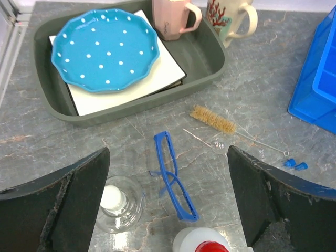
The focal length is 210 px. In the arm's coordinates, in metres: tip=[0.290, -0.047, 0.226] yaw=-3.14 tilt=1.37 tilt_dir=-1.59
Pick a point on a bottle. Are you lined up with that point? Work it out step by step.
Bottle: pixel (210, 244)
Going straight down, the gripper lands at: (160, 200)
Gap right in the picture ~ 0.047 m
Gap up in the picture ~ -0.061 m
Picture right, in the arm's axes = (cos(yaw), sin(yaw)) = (cos(-3.14), sin(-3.14)) = (-1.000, -0.002)
Picture up, in the arm's axes = (-sin(yaw), cos(yaw)) = (0.002, -1.000)
Move = gap right * picture right + gap up * picture up = 0.047 * (-1.000, -0.002) + (-0.061) * (0.002, -1.000) = (-0.047, 0.061) m
Target = tip + move = (0.290, -0.047) + (-0.047, 0.061) = (0.243, 0.014) m
Distance to move = sqrt((-0.047)**2 + 0.061**2) = 0.077 m
Lined up (within 0.02 m)? 0.077 >= 0.02, so no
